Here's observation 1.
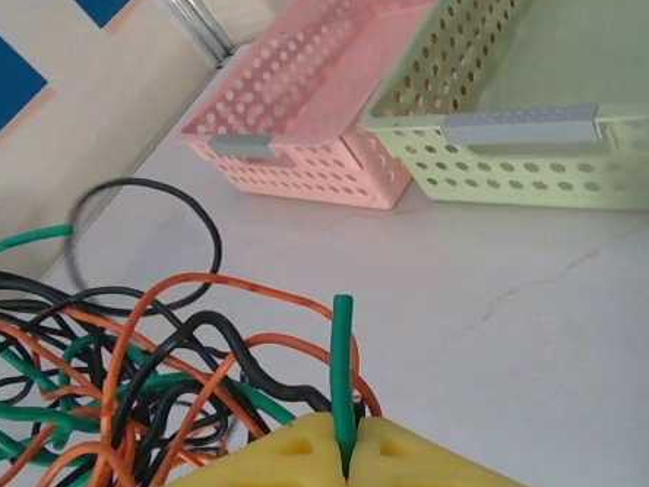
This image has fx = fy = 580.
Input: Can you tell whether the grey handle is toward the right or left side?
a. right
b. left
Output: a
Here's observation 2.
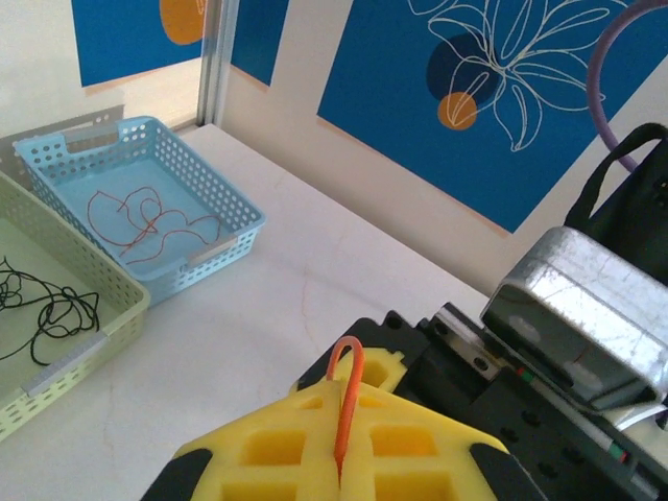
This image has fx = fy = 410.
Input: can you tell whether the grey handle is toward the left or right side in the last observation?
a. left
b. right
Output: a
